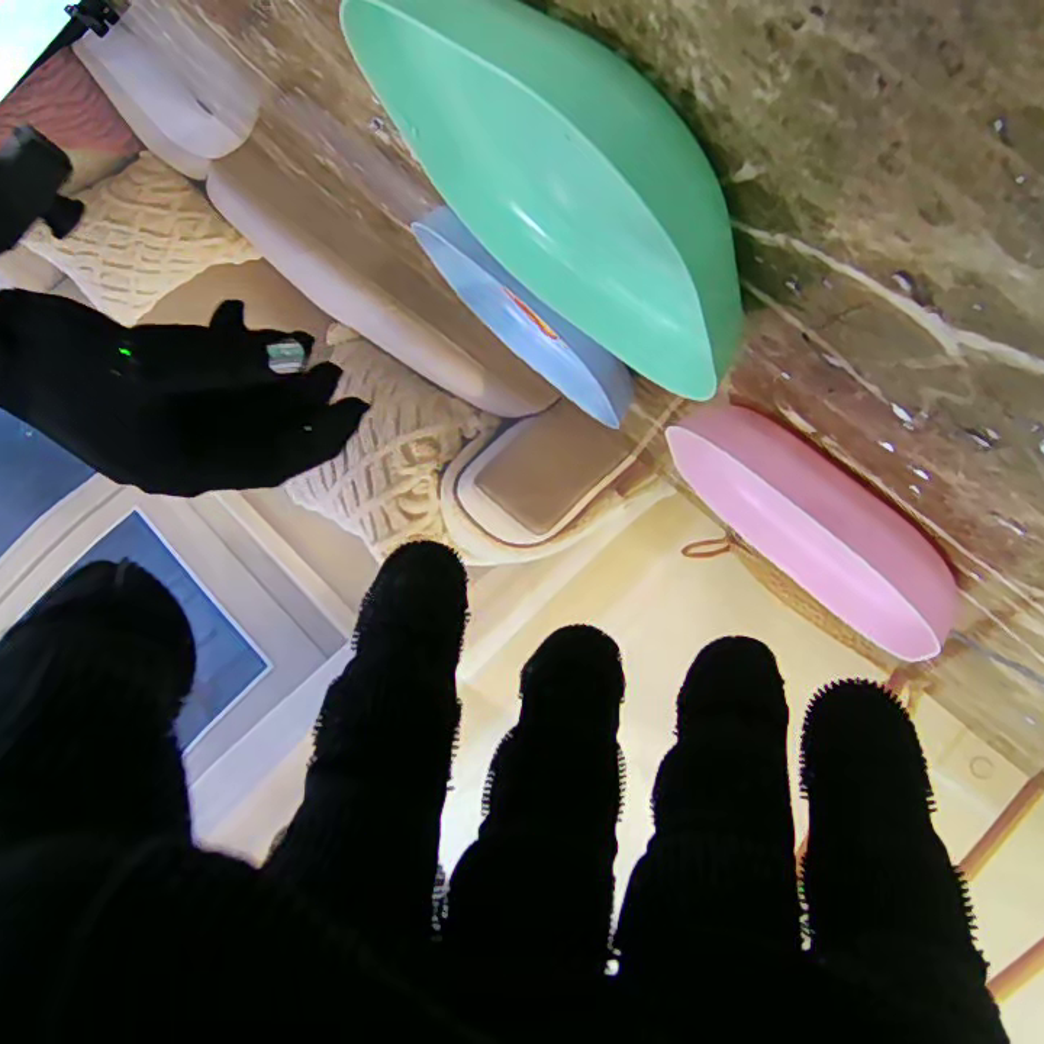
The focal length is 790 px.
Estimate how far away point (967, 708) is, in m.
0.467
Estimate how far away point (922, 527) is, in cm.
25.9
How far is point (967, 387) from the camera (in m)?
0.172
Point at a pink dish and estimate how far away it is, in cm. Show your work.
Pixel: (782, 495)
Edge pixels: (689, 416), (949, 632)
Apparent span = sqrt((949 - 689)^2 + (632 - 416)^2) = 338 px
True span: about 11.6 cm
Distance from the camera = focal length * true span / apparent span = 790 * 11.6 / 338 = 27.1 cm
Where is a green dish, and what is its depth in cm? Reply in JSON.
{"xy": [550, 84], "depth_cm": 16.1}
